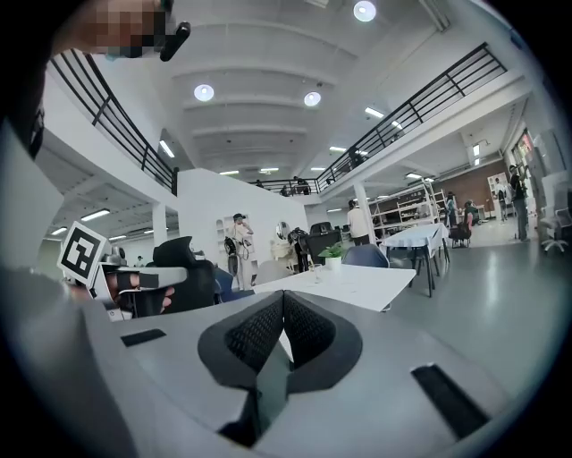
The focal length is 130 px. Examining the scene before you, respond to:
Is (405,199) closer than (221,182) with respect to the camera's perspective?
No

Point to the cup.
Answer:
(316, 271)

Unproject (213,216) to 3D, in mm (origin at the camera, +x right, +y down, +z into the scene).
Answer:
(-2043, -295, 3472)

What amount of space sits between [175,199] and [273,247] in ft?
10.41

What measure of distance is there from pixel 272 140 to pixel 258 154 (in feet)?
3.62

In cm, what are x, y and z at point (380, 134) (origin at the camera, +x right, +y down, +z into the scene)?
(289.3, -284.4, 318.5)

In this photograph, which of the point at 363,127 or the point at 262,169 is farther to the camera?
the point at 262,169

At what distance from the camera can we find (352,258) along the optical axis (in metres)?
1.20

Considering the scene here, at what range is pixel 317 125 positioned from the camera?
5094 mm

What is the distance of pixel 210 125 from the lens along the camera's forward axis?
4221mm

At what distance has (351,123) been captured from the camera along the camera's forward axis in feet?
15.30

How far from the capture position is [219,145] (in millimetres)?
5342

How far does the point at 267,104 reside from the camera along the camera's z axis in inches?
158.01

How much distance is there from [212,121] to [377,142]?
19.845 ft

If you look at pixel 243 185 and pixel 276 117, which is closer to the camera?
pixel 243 185

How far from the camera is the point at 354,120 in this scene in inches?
175.13

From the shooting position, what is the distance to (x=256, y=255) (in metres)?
3.63

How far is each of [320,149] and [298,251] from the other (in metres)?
5.10
